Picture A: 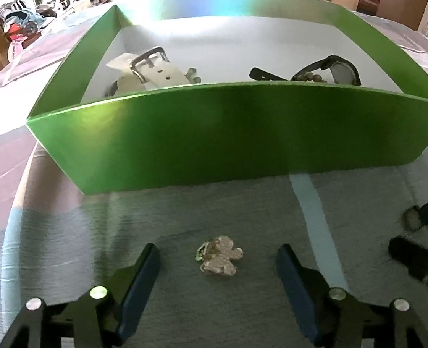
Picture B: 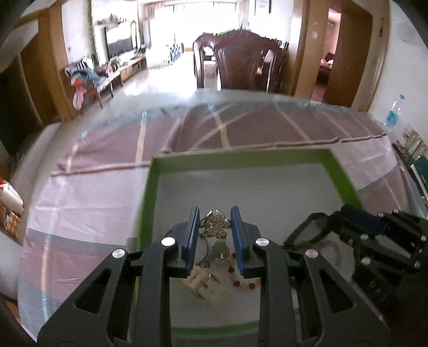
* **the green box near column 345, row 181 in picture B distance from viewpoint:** 18.8 centimeters
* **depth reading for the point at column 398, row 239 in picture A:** 10.9 centimeters
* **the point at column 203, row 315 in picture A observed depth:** 10.4 centimeters
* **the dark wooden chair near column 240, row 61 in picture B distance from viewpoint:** 68.9 centimeters
